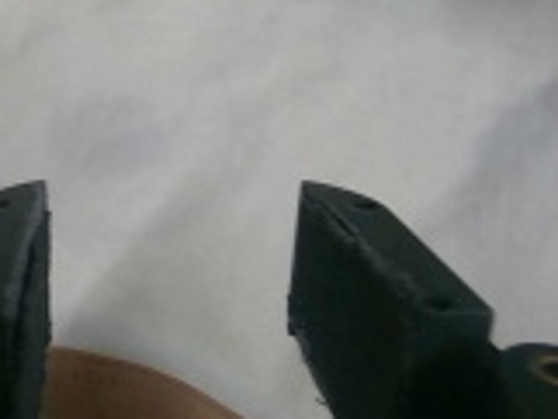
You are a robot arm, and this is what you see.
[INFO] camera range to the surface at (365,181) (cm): 18.4
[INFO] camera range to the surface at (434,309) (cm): 7.8
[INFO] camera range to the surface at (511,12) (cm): 23.7
